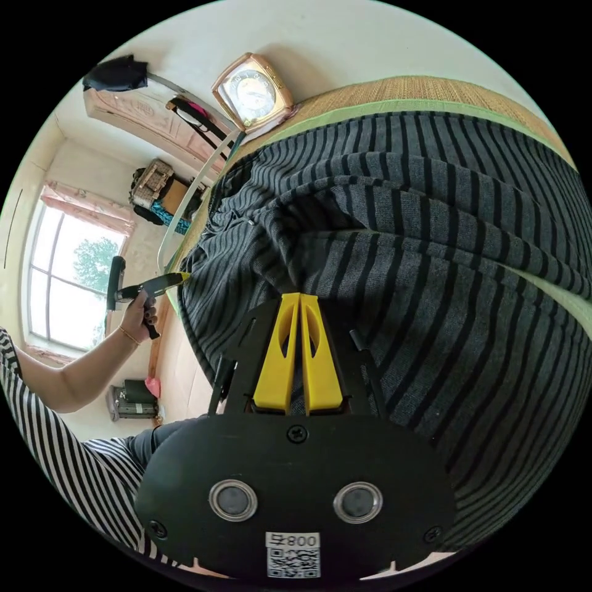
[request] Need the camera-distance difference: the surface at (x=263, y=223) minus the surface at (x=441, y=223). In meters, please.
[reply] Around 0.108 m, I think.
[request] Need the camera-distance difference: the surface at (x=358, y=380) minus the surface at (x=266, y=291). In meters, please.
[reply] Around -0.135 m, I think.
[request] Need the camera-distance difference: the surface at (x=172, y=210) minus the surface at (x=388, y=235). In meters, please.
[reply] Around 1.297 m, I think.
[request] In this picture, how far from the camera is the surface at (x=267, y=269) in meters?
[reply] Around 0.201 m.
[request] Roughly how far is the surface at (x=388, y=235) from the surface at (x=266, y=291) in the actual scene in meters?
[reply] Close to 0.142 m.
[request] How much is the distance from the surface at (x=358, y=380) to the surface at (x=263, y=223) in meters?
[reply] It's about 0.210 m.
